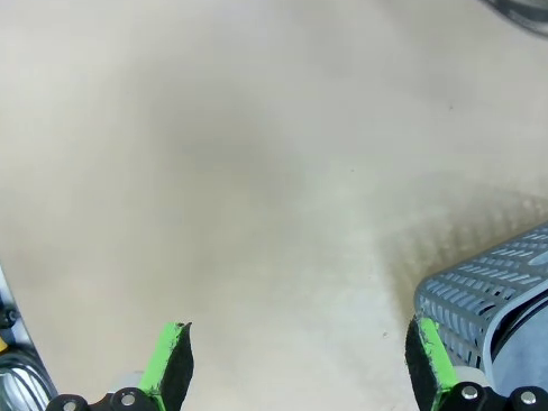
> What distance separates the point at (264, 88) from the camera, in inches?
About 11.6 inches.
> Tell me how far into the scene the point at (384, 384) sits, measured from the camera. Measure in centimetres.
About 29.9 centimetres.
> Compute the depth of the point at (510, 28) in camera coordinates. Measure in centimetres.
About 30.1 centimetres.
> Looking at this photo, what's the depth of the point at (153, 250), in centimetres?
About 29.2 centimetres.
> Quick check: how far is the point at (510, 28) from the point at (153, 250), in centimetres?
About 36.1 centimetres.
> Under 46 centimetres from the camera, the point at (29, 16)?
Yes.
